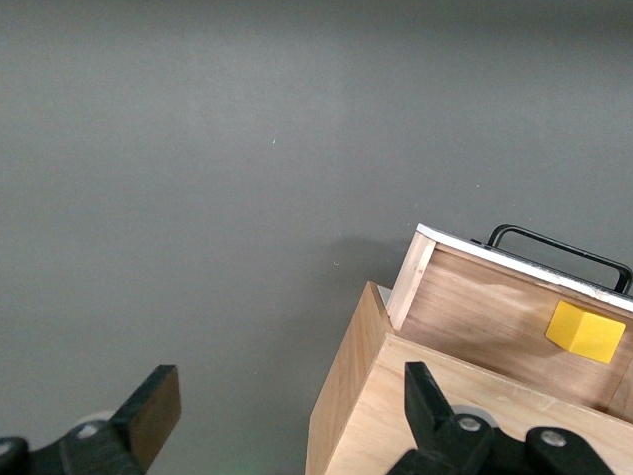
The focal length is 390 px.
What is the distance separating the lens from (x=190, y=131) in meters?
0.572

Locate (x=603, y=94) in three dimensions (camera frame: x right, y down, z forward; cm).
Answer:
(40.4, -20.1, 54.2)

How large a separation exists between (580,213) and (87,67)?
755mm

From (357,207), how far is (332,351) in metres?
0.234

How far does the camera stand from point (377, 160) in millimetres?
569

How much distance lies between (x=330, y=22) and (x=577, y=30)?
1.112 feet

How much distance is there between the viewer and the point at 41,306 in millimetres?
628

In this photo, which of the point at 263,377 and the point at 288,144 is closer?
the point at 288,144

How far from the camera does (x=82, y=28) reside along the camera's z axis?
1.816ft

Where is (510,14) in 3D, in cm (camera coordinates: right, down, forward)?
(26.6, -30.6, 52.9)

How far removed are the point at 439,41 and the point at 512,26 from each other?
101mm

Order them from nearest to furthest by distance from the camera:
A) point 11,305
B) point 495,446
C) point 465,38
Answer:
point 495,446, point 465,38, point 11,305

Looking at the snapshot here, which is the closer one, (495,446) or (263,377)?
(495,446)

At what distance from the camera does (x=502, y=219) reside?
0.576 metres

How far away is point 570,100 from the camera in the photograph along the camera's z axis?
1.787 ft

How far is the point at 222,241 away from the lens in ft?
1.961

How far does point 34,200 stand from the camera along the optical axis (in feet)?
1.963
